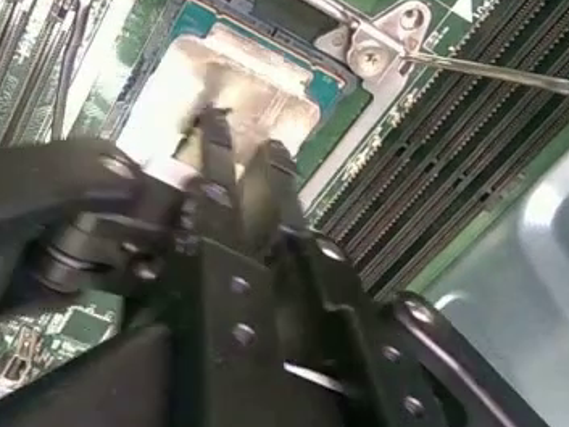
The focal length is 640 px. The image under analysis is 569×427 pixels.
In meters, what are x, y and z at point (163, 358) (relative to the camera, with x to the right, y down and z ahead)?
(-0.015, 0.018, 0.079)

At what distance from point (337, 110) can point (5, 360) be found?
5.40 inches

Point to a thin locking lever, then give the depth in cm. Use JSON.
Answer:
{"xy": [519, 76], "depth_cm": 12.9}

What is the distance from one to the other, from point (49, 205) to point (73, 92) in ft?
0.258

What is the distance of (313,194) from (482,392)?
8.8cm

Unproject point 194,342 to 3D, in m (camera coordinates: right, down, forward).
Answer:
(-0.011, 0.016, 0.077)

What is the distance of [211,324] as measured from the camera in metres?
0.079

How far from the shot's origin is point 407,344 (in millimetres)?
104

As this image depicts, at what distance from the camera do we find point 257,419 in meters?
0.069

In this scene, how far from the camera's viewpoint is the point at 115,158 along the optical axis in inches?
4.35

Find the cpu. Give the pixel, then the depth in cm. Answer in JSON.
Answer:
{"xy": [232, 74], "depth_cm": 15.7}

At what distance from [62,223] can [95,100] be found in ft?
0.242

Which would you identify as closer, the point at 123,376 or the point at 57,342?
the point at 123,376

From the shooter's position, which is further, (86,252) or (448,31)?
(448,31)

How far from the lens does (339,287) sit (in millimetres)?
116

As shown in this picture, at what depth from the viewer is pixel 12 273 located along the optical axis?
0.091 metres

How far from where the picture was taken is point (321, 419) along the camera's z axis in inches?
3.40

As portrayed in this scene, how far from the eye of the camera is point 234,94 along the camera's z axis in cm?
15.9

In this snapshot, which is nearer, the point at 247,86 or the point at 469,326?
the point at 247,86
